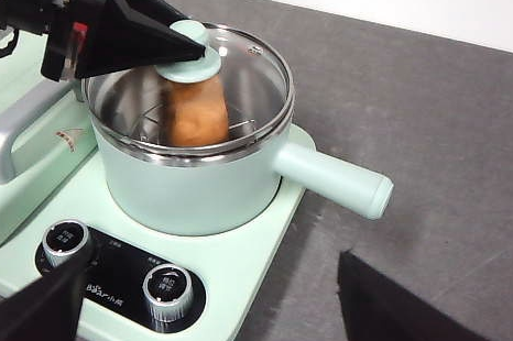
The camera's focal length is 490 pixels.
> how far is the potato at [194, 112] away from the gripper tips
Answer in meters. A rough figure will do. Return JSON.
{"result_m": 0.25}
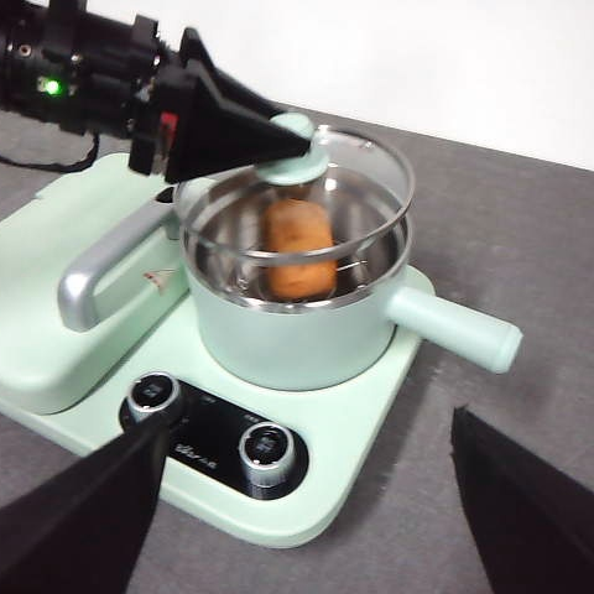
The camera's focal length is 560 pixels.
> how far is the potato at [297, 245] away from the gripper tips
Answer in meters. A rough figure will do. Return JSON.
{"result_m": 0.25}
